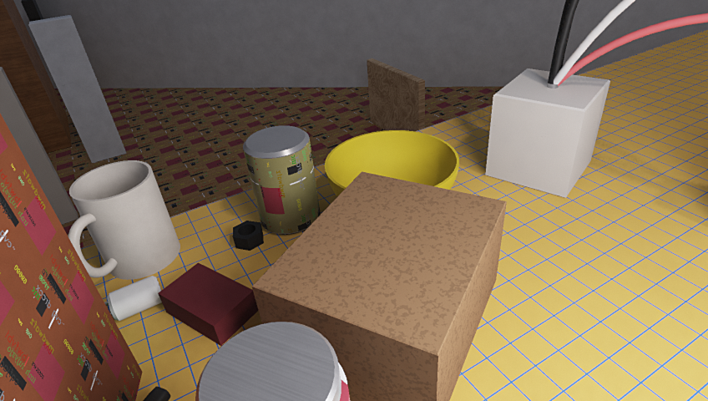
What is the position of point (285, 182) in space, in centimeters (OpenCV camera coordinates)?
(-7.5, -2.0, 49.6)

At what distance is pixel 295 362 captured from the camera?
0.732 feet

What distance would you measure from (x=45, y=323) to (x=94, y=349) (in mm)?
61

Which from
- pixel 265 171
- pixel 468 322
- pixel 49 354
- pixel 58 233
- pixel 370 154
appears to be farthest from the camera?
pixel 370 154

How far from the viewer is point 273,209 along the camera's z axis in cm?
51.6

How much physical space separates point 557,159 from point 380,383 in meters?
0.36

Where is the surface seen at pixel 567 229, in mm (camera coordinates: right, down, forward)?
(238, 32, 509)

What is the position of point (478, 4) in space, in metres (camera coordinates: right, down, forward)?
(0.659, -1.034, 2.406)

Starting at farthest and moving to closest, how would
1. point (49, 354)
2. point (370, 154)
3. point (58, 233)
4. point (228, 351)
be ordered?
point (370, 154)
point (58, 233)
point (49, 354)
point (228, 351)

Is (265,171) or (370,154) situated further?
(370,154)

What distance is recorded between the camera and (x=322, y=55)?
8.941 ft

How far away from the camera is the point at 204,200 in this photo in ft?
6.11

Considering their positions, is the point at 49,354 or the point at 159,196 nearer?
the point at 49,354

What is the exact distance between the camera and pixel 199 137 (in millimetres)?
2367

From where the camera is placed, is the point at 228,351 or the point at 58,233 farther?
the point at 58,233

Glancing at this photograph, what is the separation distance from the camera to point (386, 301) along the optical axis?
313 millimetres

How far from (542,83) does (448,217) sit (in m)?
0.28

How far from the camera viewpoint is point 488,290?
0.42 m

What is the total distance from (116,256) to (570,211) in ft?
1.67

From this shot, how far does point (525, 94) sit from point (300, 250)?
1.123ft

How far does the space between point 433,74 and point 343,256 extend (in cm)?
248.1

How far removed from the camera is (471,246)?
0.35 meters

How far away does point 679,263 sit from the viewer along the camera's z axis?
17.81 inches
